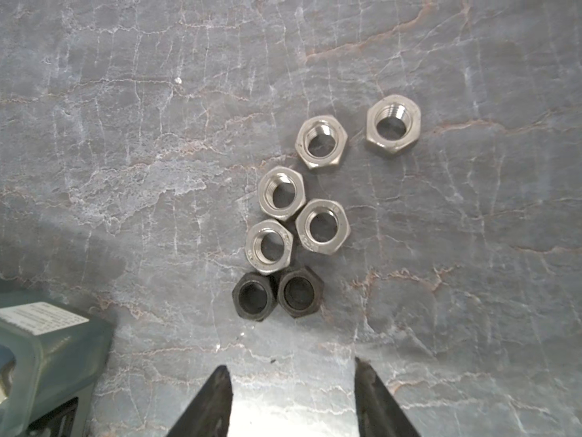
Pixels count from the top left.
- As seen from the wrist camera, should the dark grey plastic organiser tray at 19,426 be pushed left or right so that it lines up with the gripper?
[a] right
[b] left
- a
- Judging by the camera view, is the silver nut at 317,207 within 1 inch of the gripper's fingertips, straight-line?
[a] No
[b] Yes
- a
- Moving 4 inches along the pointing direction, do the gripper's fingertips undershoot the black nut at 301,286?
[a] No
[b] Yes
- a
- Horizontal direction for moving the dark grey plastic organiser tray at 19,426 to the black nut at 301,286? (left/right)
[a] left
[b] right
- b
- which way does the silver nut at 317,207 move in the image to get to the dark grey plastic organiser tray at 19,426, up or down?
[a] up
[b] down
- b
